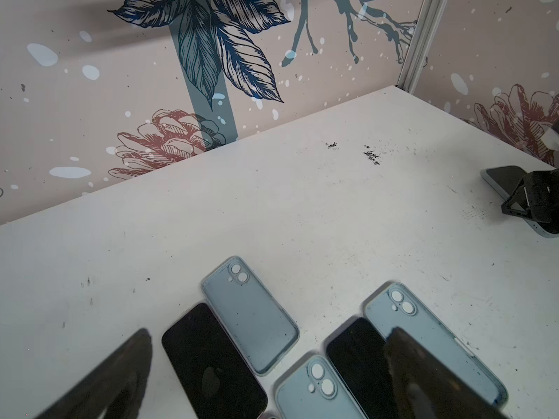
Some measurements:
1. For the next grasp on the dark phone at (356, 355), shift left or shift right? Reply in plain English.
Aligning the TCP with the dark phone at (356, 355) requires a shift to the right.
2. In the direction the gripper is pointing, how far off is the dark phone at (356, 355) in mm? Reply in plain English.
In the gripper's forward direction, the gap from the tips to the dark phone at (356, 355) measures 118 millimeters.
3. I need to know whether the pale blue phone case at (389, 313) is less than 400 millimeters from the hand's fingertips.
Yes.
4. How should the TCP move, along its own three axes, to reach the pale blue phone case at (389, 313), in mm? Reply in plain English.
In the gripper's own frame, the offset from the fingertips to the pale blue phone case at (389, 313) is 169 millimeters to the right, 181 millimeters down and 162 millimeters forward.
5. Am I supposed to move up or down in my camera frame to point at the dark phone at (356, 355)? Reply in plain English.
In the wrist camera image, pointing straight at the dark phone at (356, 355) requires the gripper to move down.
